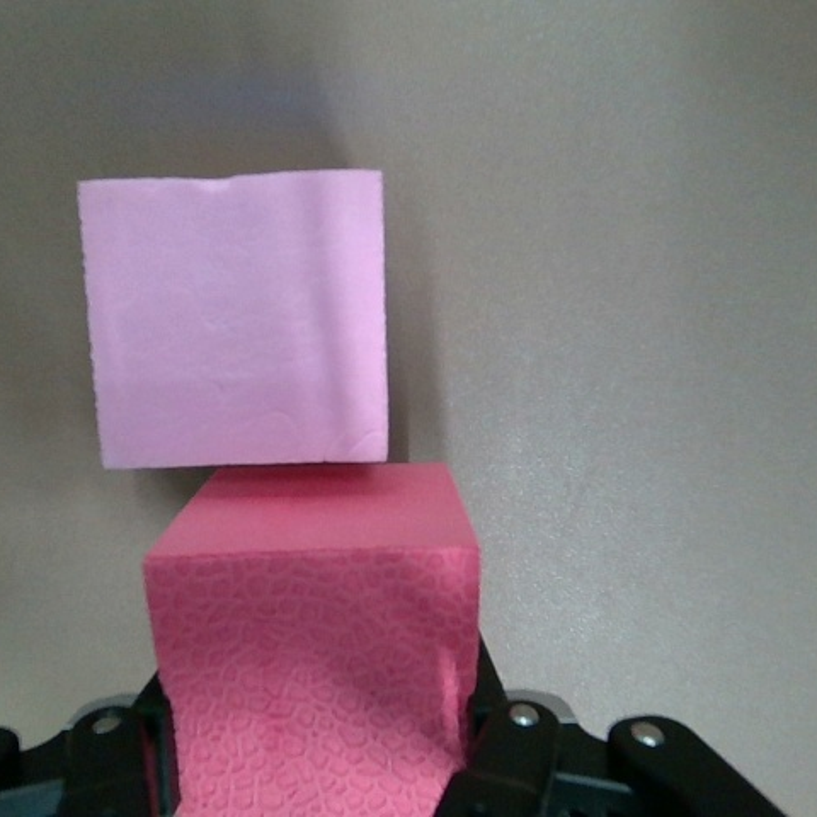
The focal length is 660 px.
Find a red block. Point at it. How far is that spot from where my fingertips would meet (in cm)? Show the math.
Where the fingertips would meet: at (333, 651), depth ≈ 16.4 cm
Red block: at (314, 588), depth ≈ 11.5 cm
Ahead = object depth - fingertip depth = 11.5 - 16.4 = -4.9 cm
Right of the fingertips ≈ 0.0 cm
Down from the fingertips ≈ -2.9 cm
Total distance = √(ahead² + right² + down²) = √((-4.9)² + 0.0² + (-2.9)²) = 5.7 cm
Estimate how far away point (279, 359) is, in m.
0.139
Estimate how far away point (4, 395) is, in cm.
19.8
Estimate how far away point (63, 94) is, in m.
0.184
